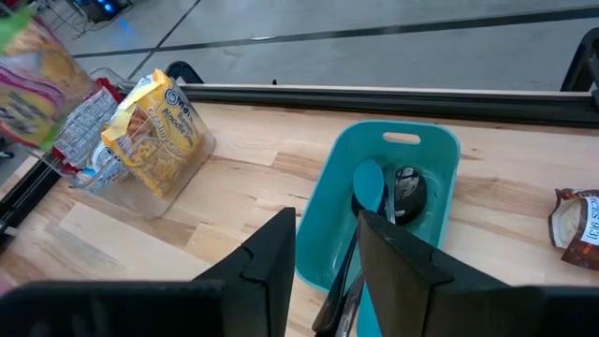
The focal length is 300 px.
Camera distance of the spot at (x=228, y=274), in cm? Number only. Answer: 6.1
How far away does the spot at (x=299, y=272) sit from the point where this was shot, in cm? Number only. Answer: 22.2
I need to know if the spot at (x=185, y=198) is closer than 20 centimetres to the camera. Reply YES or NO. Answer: NO.
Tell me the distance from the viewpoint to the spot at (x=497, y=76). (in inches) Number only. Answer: 53.3
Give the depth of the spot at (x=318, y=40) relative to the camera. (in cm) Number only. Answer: 204.1
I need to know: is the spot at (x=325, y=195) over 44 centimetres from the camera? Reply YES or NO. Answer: NO.
